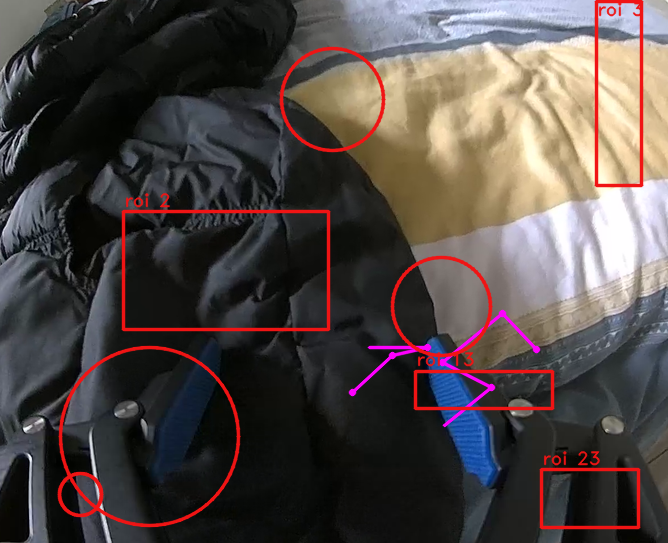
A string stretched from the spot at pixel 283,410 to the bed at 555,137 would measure 24 cm.
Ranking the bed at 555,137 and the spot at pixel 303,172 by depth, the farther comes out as the bed at 555,137.
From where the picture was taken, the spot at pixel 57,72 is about 18 cm away.
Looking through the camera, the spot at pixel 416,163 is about 21 cm away.
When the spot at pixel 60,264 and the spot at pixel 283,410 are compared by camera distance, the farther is the spot at pixel 60,264.
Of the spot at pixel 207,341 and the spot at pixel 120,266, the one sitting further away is the spot at pixel 120,266.
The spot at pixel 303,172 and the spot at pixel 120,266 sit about 9 cm from each other.
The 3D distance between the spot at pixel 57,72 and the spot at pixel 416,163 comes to 29 cm.
